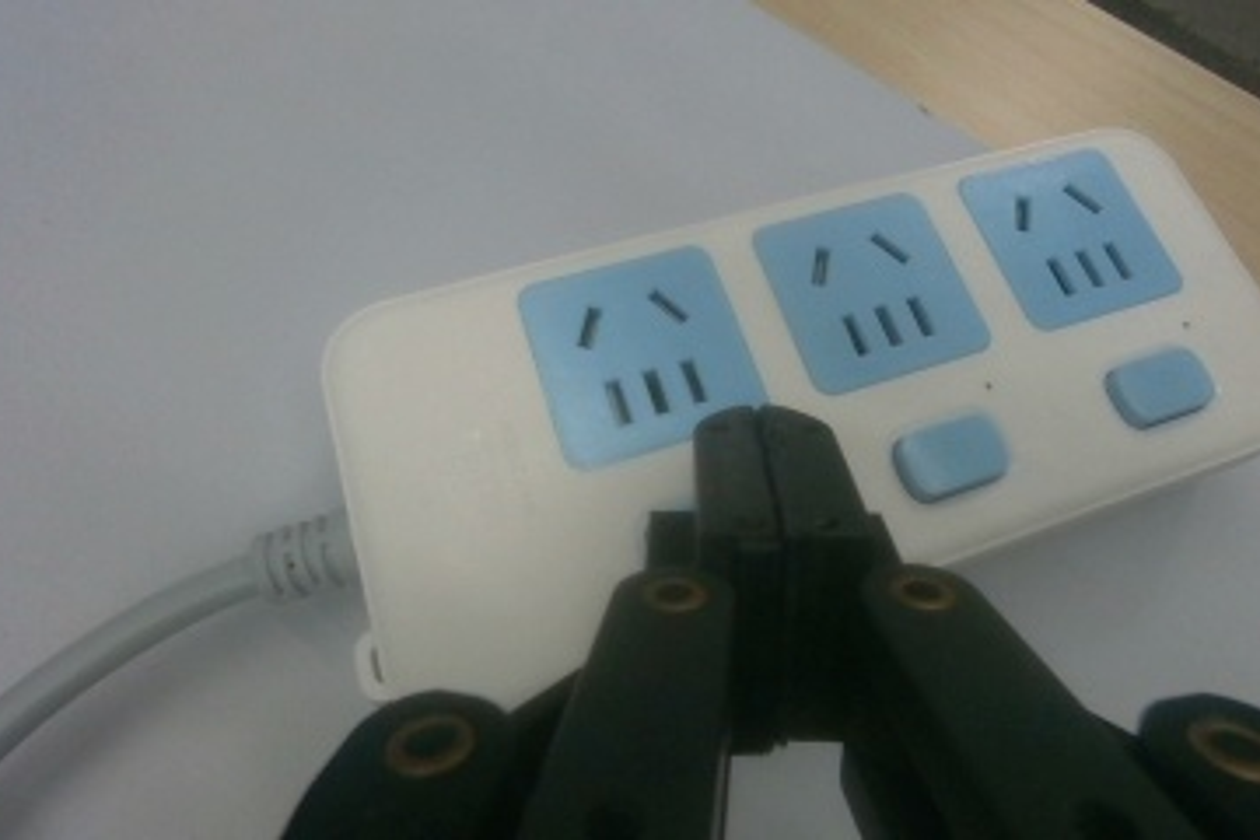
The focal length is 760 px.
[request] To get the power strip onto the light-blue button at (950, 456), is the required image direction down or up?
A. down B. up
[reply] A
[request] Toward which side of the image, left or right, must the light-blue button move to be horizontally centred?
A. right B. left
[reply] B
[request] If we moved the power strip instead of the camera, which way sideways would it need to go to be horizontally centred in the photo?
A. right B. left
[reply] B
[request] Is the gripper opening of 2.6 cm too narrow to fit around the light-blue button?
A. No B. Yes
[reply] A
